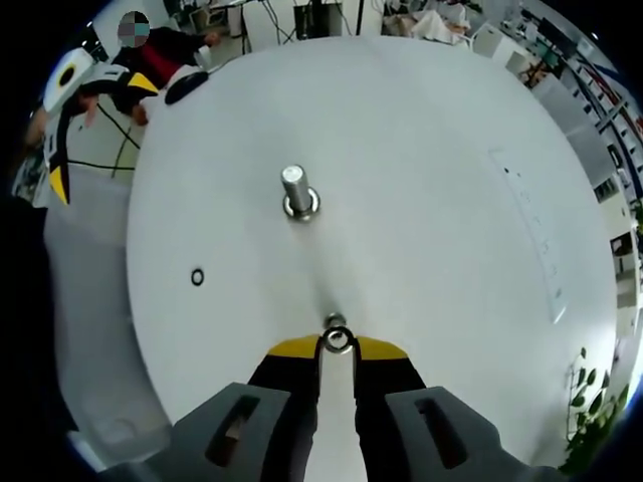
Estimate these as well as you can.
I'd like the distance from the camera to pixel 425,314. approx. 0.185 metres
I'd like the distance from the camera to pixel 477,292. approx. 0.189 metres
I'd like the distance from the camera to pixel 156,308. approx. 0.186 metres
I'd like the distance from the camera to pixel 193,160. approx. 0.236 metres
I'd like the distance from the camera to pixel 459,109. approx. 0.261 metres
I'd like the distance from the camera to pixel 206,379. approx. 0.168 metres
